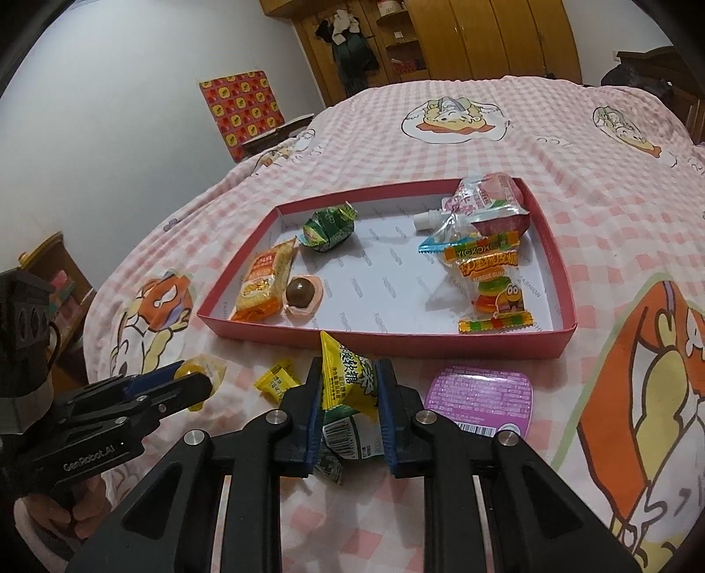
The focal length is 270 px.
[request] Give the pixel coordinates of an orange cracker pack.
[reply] (265, 282)
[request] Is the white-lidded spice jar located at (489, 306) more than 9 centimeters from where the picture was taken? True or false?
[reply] not in frame
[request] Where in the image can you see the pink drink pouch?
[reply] (489, 203)
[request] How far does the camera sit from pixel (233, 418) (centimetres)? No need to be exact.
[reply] 17 centimeters
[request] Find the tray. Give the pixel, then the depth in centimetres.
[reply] (397, 342), 14 centimeters
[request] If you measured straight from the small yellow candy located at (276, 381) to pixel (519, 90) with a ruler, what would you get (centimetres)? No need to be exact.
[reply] 93 centimeters
